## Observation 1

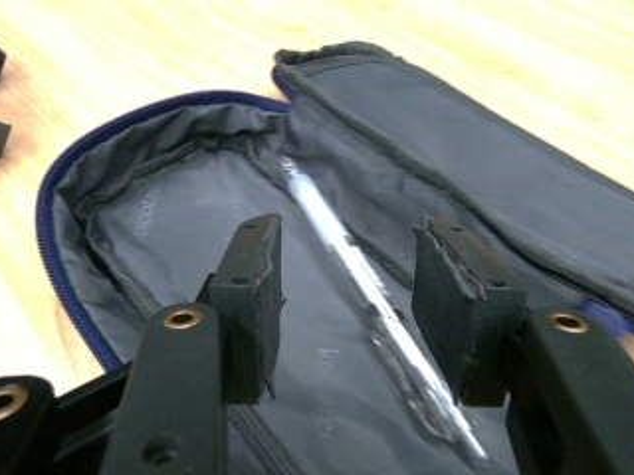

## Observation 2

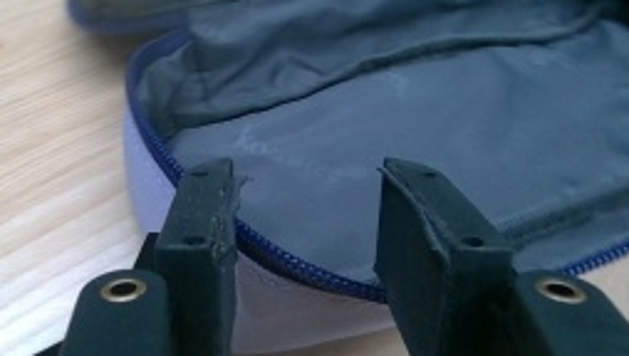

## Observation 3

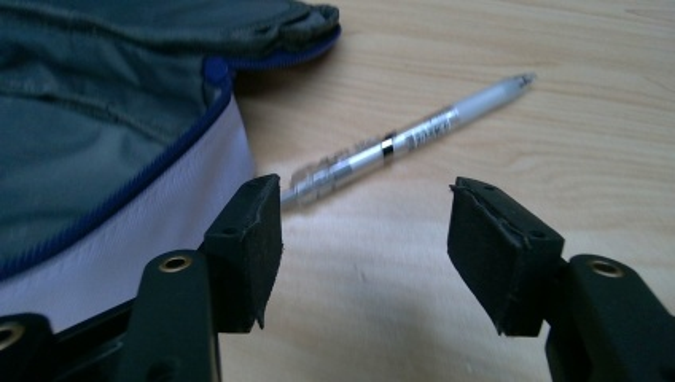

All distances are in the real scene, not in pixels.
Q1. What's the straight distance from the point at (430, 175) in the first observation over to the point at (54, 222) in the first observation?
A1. approx. 0.149 metres

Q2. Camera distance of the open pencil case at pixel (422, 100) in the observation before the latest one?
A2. approx. 0.211 metres

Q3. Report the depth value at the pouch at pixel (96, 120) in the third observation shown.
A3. approx. 0.176 metres

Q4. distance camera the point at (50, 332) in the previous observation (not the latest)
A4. approx. 0.144 metres

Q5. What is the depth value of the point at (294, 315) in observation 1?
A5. approx. 0.177 metres

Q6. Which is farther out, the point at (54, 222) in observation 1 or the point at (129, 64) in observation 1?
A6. the point at (129, 64) in observation 1

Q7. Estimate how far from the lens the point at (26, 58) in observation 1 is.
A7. approx. 0.282 metres

